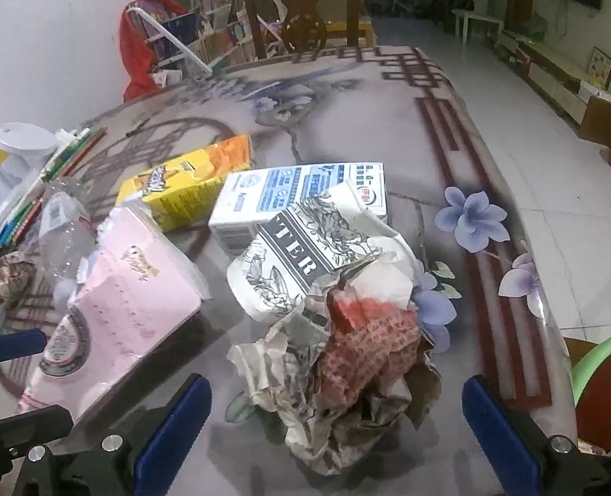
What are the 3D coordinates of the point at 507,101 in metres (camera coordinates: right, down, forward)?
(1.500, -1.215, 1.867)

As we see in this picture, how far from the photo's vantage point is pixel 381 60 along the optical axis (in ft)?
1.527

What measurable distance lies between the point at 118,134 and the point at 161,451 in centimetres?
59.9

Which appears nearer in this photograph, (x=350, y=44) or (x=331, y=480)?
(x=331, y=480)

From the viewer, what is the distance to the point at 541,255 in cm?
100.1

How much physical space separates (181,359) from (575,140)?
2.491m

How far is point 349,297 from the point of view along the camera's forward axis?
11.0 cm

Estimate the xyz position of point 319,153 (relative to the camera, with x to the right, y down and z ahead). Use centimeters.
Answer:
(1.2, -9.0, 29.0)

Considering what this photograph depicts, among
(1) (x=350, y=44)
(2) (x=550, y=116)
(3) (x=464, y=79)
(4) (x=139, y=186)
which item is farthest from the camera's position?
(3) (x=464, y=79)

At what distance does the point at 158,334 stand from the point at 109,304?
0.031 meters

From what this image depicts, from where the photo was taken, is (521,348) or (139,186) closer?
(521,348)

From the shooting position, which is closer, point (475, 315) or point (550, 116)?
point (475, 315)

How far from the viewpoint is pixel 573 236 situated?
1.027 m

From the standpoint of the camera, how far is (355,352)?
0.323 feet

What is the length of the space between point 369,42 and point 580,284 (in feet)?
5.566

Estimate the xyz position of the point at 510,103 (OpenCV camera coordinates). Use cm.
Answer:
(150.7, -118.3, 184.2)

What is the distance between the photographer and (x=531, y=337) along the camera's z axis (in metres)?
0.144

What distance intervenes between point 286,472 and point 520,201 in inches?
59.36

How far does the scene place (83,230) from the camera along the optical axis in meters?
0.259

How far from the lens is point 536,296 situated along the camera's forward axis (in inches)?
6.27

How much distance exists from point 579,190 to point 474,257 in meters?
1.732

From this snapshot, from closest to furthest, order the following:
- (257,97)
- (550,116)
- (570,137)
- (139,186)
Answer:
(139,186) < (257,97) < (570,137) < (550,116)

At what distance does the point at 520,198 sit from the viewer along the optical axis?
121.0cm
